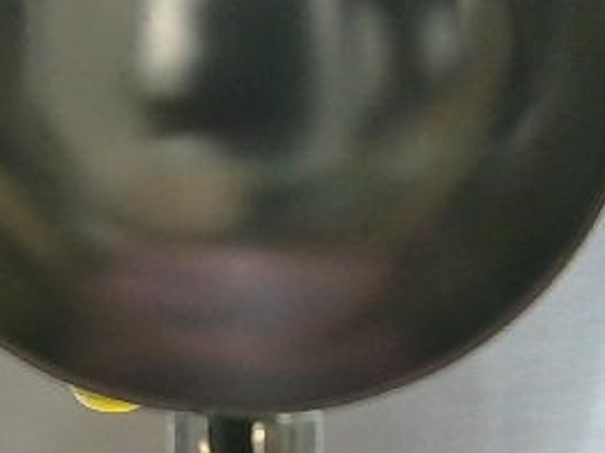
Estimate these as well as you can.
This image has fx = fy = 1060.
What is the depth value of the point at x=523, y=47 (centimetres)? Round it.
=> 8 cm
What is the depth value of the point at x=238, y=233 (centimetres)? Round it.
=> 8 cm
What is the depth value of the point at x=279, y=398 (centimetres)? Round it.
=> 8 cm
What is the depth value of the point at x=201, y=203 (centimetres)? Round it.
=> 7 cm
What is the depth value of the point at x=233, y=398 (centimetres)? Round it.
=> 8 cm
